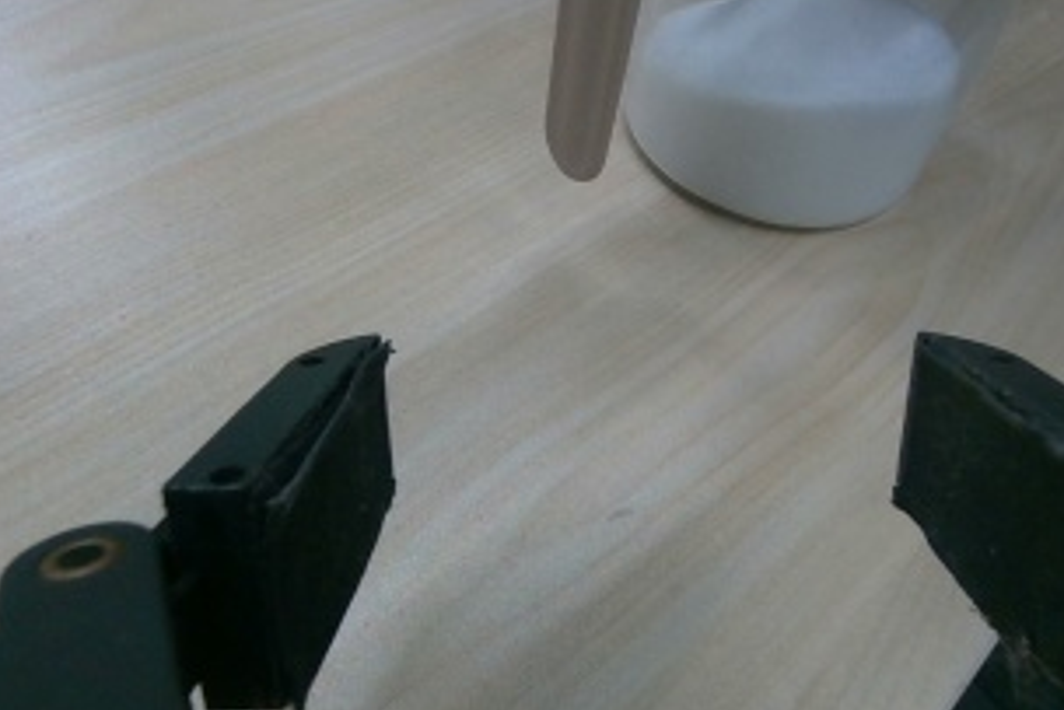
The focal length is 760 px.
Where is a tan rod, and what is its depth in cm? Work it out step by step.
Position in the image: (600, 40)
Endpoints: (558, 31), (627, 45)
Size in pixels = sqrt((627 - 558)^2 + (45 - 31)^2) = 70 px
Real size: about 1.3 cm
Distance from the camera = focal length * real size / size in pixels = 760 * 1.3 / 70 = 14.1 cm
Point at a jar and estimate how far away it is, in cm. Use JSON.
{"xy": [799, 99], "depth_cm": 15.4}
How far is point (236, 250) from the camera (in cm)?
16.1
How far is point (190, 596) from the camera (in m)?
0.063
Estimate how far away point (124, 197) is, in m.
0.168
